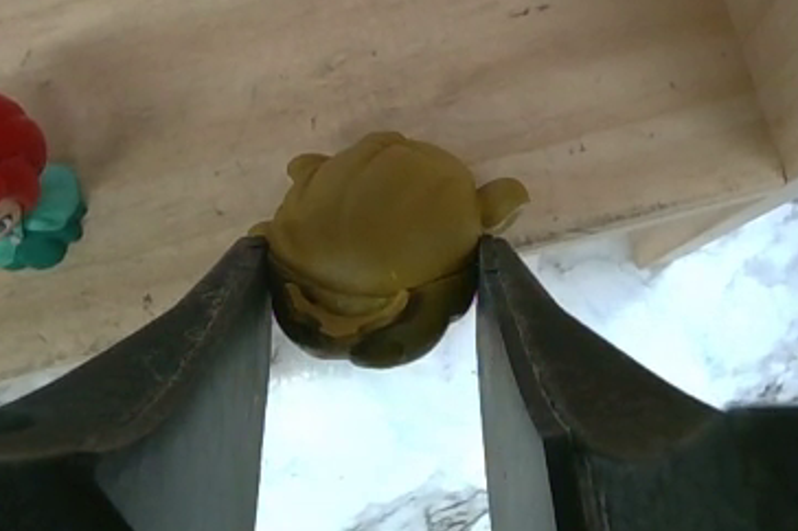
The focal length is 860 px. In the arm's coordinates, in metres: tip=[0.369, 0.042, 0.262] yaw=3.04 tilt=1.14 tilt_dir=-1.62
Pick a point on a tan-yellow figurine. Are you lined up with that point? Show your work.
Tan-yellow figurine: at (373, 233)
Spot straight below the gripper: (376, 258)
Error right in the image ≈ 0.003 m
Error up in the image ≈ 0.000 m
Image right, in the arm's axes = (cos(yaw), sin(yaw)) = (cos(3.04), sin(3.04)) = (-0.995, 0.101)
Image up, in the arm's axes = (-sin(yaw), cos(yaw)) = (-0.101, -0.995)
Move = error right × image right + error up × image up = 0.003 × (-0.995, 0.101) + 0.000 × (-0.101, -0.995) = (-0.003, 0.000) m
New position = tip + move = (0.369, 0.042) + (-0.003, 0.000) = (0.366, 0.042) m
Length of the move = √((-0.003)² + 0.000²) = 0.003 m
Lined up (within 0.02 m)? 0.003 < 0.02, so yes
